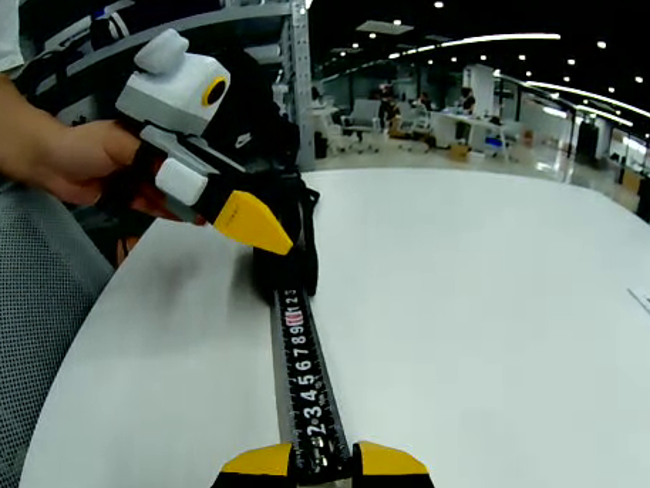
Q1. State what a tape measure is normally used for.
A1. It is used for measuring lengths and distances.

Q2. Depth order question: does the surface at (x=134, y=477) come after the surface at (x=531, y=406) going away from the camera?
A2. No.

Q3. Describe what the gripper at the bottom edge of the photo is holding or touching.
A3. It is gripping the end of a black measuring tape with white numbers.

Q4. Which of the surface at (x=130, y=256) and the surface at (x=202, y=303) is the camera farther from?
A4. The surface at (x=130, y=256).

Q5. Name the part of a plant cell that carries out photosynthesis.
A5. The chloroplast

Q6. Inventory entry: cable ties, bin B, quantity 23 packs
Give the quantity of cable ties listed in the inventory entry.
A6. 23 packs

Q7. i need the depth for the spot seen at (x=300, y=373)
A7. 5.3 in.

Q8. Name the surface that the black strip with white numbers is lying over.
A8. The white tabletop

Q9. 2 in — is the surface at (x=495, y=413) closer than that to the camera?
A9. No.

